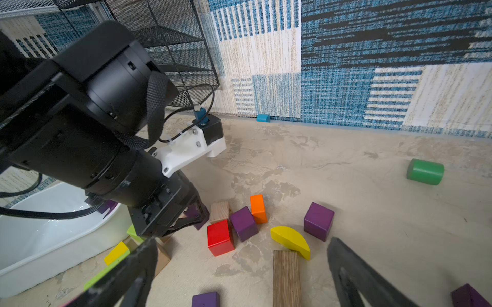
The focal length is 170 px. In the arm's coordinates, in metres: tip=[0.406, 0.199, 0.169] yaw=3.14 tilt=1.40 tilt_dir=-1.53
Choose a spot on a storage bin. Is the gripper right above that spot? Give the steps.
Storage bin: pixel (53, 255)
Going straight down, the gripper lands: below the picture
Offset right in the picture ≈ -0.298 m
Offset up in the picture ≈ 0.067 m
Picture right, in the arm's axes = (cos(yaw), sin(yaw)) = (cos(3.14), sin(3.14)) = (-1.000, 0.002)
Picture up, in the arm's axes = (-sin(yaw), cos(yaw)) = (-0.002, -1.000)
Move = offset right · picture right + offset up · picture up = -0.298 · (-1.000, 0.002) + 0.067 · (-0.002, -1.000) = (0.298, -0.068) m
Target = tip + move = (0.406, 0.199) + (0.298, -0.068) = (0.704, 0.131) m
Length of the move = √(0.298² + (-0.068)²) = 0.306 m
Lined up (within 0.02 m)? 0.306 ≥ 0.02, so no
